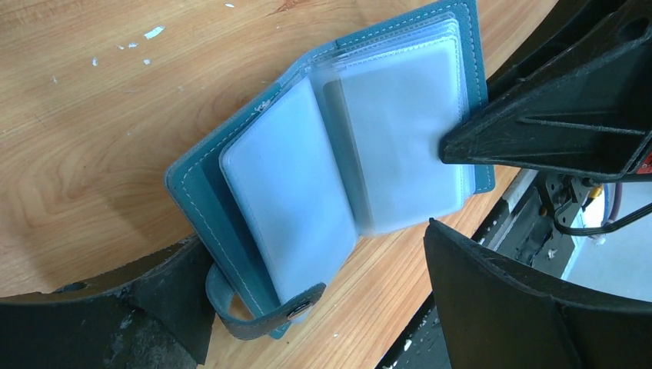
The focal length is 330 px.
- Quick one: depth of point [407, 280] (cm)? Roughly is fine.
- The depth of point [407, 280] is 22 centimeters.
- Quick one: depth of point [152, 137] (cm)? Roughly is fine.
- The depth of point [152, 137] is 14 centimeters.
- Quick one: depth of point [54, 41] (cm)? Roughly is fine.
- The depth of point [54, 41] is 12 centimeters.
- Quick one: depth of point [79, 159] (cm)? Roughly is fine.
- The depth of point [79, 159] is 12 centimeters.
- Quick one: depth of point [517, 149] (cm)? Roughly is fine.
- The depth of point [517, 149] is 15 centimeters.
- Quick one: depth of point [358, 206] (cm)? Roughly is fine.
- The depth of point [358, 206] is 17 centimeters.
